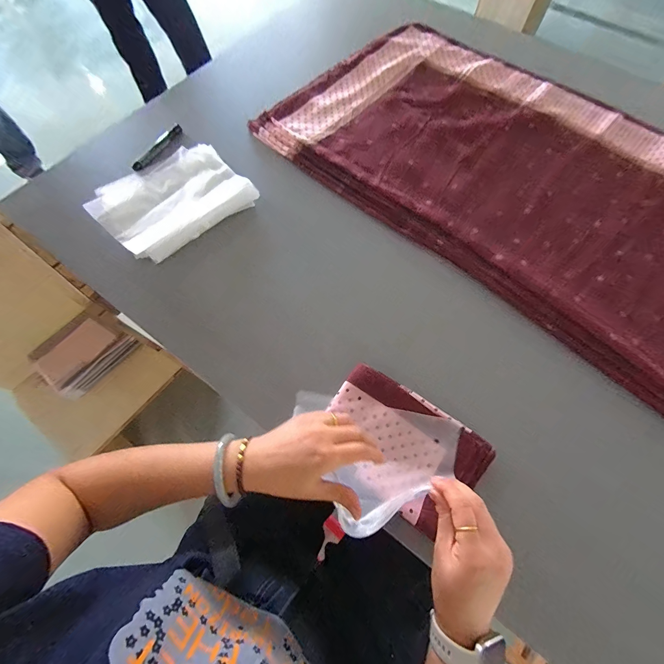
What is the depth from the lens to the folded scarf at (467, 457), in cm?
43.4
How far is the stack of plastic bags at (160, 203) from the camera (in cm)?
67.7
